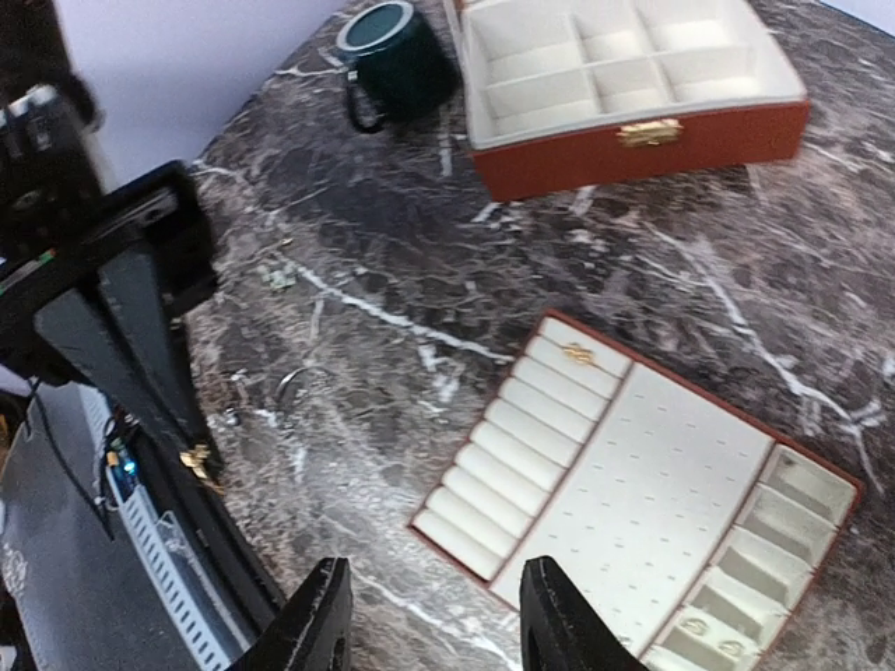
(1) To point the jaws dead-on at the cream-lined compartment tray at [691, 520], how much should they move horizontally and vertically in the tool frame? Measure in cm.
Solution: 12.9 to the right and 8.6 down
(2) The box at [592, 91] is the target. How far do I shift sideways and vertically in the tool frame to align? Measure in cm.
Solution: 10.9 to the right and 11.5 up
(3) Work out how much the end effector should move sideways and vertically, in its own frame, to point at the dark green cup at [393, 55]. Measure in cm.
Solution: 3.5 to the left and 14.5 up
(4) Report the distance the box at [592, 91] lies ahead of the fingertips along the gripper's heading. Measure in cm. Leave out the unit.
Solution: 27.7
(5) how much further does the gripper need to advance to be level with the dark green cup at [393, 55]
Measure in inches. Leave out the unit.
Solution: 13.5
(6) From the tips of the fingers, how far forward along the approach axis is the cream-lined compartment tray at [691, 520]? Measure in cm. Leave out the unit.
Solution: 8.5
